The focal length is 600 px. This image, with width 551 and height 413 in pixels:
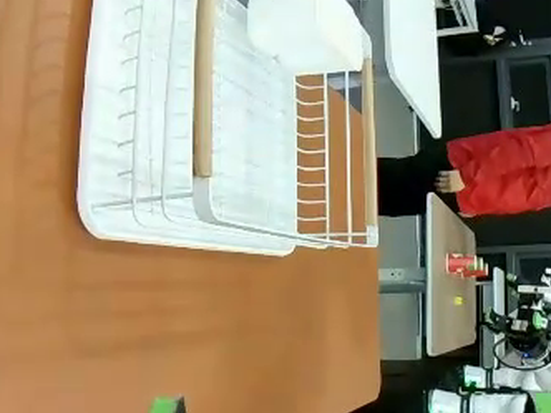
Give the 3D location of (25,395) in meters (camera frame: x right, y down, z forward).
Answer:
(-0.197, 0.142, 0.426)

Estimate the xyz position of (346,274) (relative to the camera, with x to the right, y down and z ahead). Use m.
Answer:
(0.127, 0.123, 1.078)

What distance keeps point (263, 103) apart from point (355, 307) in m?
0.478

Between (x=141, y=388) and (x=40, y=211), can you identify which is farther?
(x=141, y=388)

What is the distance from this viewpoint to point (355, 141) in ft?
3.938

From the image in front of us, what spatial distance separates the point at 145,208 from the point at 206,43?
0.192 m

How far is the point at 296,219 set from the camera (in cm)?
89.4

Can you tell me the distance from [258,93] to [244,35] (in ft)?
0.267

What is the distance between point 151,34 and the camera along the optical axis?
0.601m

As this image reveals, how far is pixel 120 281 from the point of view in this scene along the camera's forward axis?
545 millimetres

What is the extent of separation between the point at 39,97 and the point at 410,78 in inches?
45.42

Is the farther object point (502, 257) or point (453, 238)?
point (502, 257)

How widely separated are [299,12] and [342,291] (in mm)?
544

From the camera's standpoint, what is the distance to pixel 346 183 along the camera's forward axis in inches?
43.63

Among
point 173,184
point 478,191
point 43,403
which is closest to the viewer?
point 43,403

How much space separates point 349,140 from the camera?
43.28 inches

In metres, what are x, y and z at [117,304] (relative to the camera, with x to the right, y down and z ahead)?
(-0.147, 0.088, 0.536)

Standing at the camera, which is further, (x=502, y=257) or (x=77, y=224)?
(x=502, y=257)

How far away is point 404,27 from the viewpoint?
57.05 inches

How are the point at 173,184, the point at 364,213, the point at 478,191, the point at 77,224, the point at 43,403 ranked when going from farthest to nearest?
the point at 478,191 > the point at 364,213 > the point at 173,184 > the point at 77,224 > the point at 43,403

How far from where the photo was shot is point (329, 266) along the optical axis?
1.011 meters

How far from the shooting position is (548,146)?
2.328 meters

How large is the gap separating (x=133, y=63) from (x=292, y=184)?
368 millimetres
